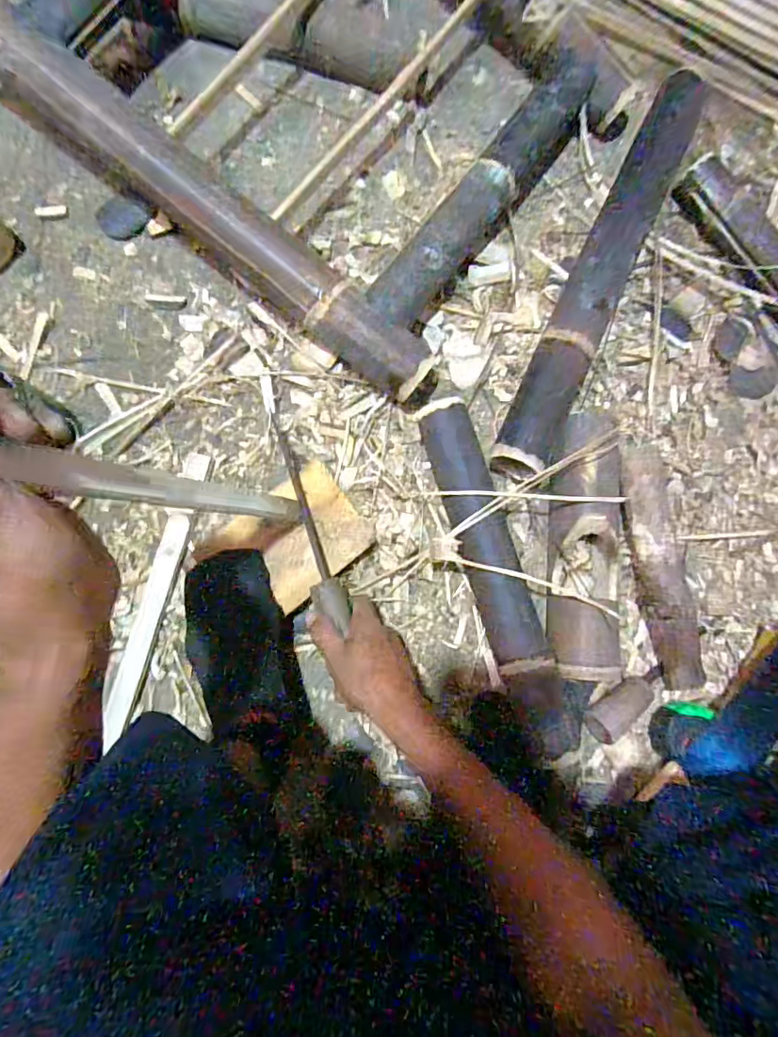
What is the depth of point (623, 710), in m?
0.588
